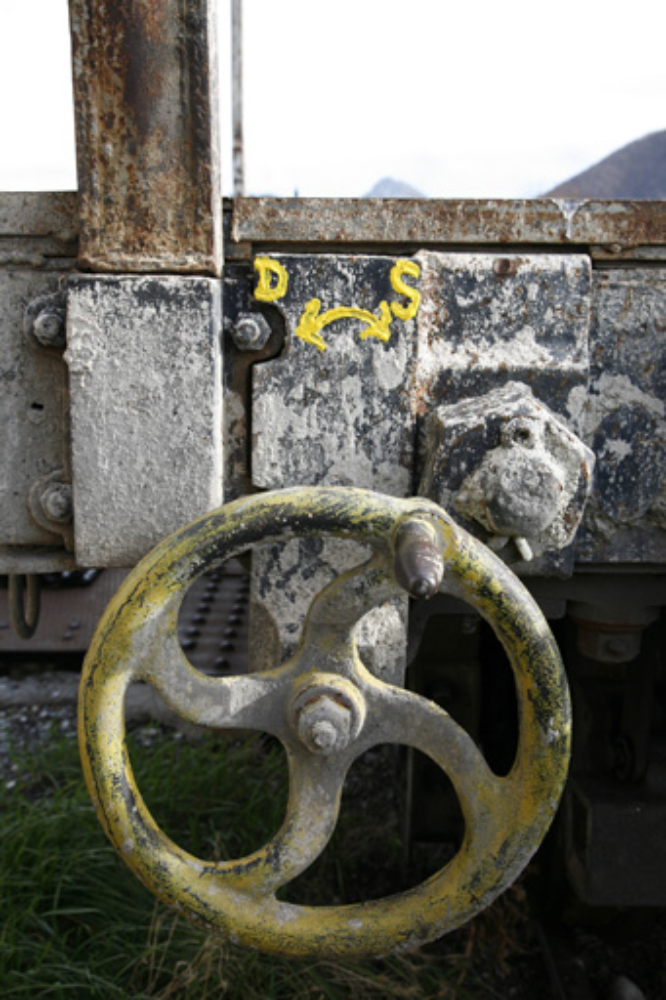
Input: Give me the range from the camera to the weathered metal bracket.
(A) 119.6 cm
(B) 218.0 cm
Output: A
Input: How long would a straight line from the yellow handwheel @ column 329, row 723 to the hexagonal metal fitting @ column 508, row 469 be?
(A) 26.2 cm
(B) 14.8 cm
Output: A
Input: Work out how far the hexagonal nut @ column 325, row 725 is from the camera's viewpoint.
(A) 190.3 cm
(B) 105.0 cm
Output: B
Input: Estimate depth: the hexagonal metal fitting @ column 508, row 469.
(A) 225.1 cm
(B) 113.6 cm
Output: B
